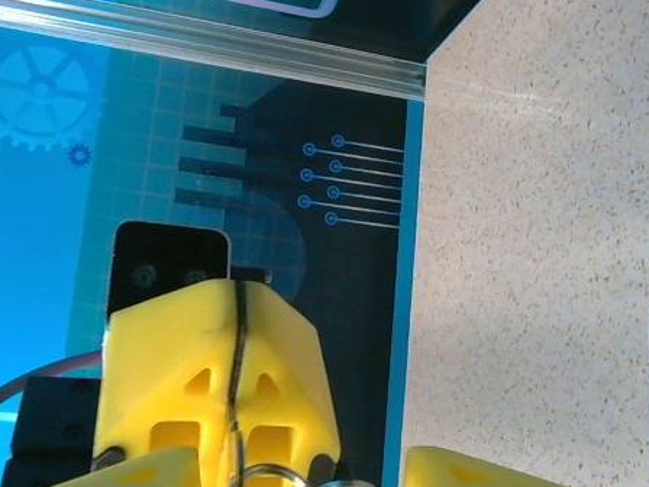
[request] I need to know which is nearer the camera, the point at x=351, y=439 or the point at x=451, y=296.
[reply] the point at x=451, y=296
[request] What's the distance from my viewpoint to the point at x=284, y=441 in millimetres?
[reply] 118 mm
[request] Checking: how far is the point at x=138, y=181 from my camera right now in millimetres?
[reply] 718 mm
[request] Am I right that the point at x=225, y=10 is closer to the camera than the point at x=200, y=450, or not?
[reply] no
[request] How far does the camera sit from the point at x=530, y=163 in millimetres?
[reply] 488 mm
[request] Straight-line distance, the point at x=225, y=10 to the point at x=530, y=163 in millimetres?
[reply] 434 mm
